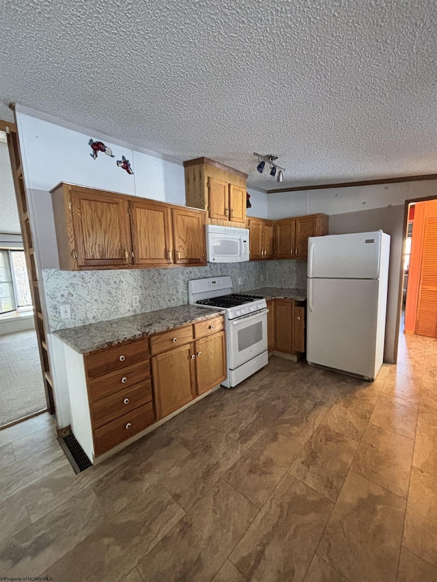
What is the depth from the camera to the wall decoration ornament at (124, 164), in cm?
241.2
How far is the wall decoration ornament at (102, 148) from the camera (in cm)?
221.5
